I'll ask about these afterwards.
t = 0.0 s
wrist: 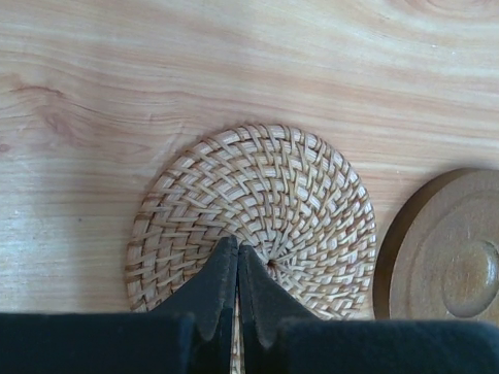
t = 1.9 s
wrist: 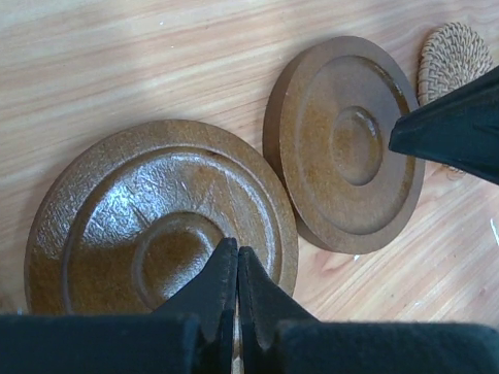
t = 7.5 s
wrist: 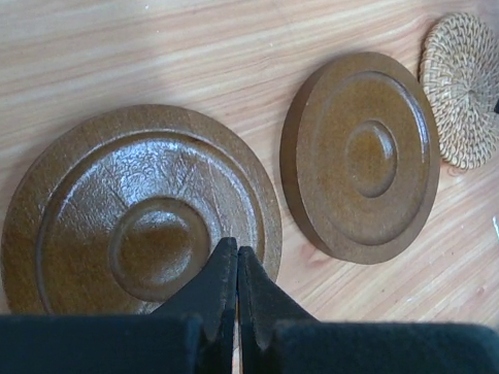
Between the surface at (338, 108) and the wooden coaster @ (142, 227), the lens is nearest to the wooden coaster @ (142, 227).
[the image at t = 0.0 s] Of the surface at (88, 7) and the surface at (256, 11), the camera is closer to the surface at (88, 7).
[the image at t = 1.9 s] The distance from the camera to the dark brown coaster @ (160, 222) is 14.8 centimetres.
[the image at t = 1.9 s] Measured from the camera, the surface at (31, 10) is 13.0 centimetres away.
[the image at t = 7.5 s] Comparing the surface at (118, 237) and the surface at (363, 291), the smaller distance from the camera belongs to the surface at (118, 237).
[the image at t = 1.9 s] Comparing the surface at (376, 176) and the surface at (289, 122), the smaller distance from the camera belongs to the surface at (289, 122).
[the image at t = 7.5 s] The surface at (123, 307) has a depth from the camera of 14.6 centimetres.
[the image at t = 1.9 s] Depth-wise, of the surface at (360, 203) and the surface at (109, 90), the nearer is the surface at (109, 90).
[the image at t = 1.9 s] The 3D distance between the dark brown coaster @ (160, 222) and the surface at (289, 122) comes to 7.2 centimetres.
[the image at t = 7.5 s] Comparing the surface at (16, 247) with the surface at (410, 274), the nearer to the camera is the surface at (16, 247).
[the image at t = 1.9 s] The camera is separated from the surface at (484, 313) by 30.3 centimetres.
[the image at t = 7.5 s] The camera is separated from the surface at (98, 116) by 13.7 centimetres.
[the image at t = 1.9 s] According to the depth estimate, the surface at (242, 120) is 17.8 centimetres from the camera.
